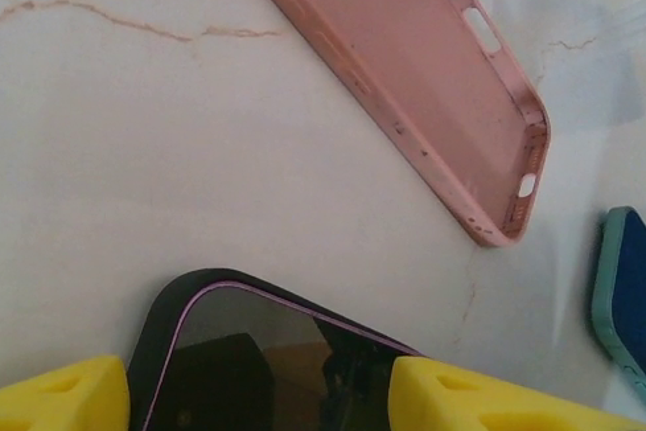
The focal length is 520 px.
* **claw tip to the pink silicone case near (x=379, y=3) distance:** 134 mm
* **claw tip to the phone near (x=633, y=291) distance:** 210 mm
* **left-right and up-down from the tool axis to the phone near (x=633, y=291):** 164 mm to the right / 64 mm down
